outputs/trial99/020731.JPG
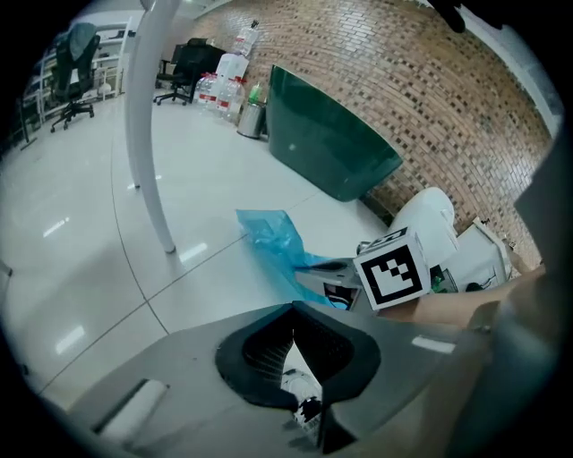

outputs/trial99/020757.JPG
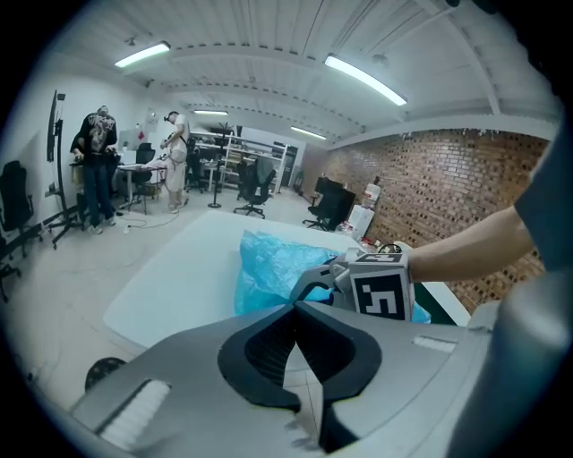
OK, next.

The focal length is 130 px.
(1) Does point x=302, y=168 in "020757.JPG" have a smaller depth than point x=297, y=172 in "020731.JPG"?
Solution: nope
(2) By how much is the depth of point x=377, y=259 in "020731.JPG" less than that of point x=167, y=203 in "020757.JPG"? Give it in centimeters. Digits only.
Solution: 199.3
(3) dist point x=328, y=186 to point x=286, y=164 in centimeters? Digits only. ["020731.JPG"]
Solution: 35.3
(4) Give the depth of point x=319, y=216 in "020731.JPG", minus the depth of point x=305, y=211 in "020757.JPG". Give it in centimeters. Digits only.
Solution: -329.0
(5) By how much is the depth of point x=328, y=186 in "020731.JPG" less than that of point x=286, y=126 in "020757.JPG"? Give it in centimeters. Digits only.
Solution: 301.6
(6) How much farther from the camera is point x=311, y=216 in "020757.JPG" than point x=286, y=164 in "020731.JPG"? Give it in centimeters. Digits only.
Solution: 265.6
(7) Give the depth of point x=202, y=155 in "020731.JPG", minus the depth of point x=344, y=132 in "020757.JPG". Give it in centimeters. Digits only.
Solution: -280.9
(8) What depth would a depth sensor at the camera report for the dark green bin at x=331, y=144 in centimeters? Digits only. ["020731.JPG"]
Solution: 69.8
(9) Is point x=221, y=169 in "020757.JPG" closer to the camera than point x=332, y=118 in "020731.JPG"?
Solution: nope
